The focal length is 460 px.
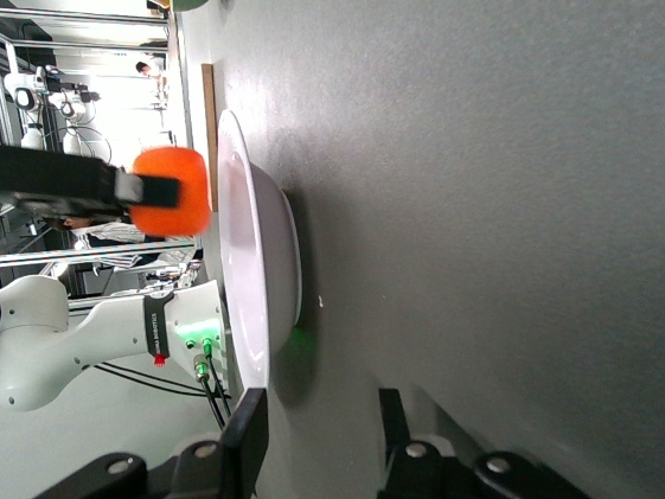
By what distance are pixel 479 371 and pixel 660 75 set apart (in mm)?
84

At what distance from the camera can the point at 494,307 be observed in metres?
0.120

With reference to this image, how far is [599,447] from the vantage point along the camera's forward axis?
0.092 meters

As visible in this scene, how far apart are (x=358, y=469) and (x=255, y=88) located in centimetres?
30.4

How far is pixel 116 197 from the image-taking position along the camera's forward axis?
0.380m

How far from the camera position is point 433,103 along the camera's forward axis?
0.138 meters

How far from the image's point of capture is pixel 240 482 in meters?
0.127

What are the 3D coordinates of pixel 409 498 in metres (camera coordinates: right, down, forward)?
(0.015, 0.049, 0.089)

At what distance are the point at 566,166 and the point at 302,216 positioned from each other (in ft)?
0.658

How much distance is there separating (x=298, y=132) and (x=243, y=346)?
19.9 centimetres

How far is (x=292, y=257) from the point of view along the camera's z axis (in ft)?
0.952

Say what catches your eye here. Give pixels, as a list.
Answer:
- orange [194,193]
- plate [248,257]

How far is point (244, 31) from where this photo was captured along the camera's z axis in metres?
0.413

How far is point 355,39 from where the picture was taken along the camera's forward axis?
0.188m

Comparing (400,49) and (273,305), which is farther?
(273,305)

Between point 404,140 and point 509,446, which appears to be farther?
point 404,140

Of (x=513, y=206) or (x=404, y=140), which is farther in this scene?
(x=404, y=140)

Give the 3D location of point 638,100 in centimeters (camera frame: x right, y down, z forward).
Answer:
(5.3, -2.6, 7.8)
